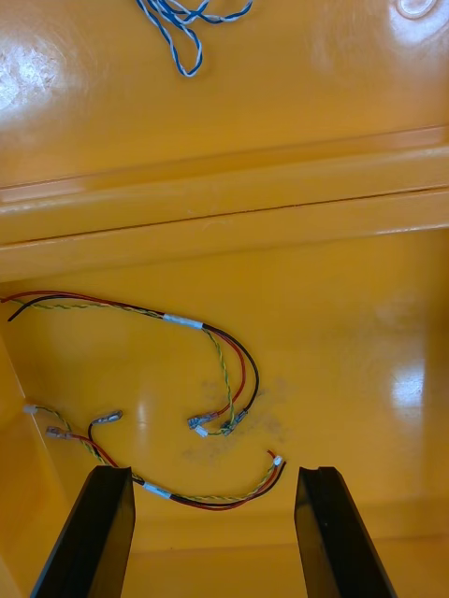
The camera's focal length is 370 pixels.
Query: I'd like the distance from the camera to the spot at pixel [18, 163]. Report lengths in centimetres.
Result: 19.3 cm
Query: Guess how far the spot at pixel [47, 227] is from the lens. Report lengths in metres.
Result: 0.142 m
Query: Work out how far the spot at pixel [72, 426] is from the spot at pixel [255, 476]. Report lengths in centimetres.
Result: 13.8 cm
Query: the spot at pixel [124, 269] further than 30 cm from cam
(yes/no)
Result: no
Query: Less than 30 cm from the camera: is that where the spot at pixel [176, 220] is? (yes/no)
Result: yes
